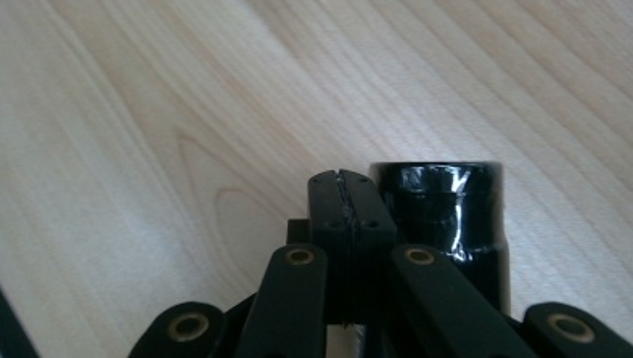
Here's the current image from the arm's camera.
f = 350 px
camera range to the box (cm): Not in this picture
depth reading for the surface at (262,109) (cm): 14
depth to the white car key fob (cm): Not in the image
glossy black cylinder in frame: True
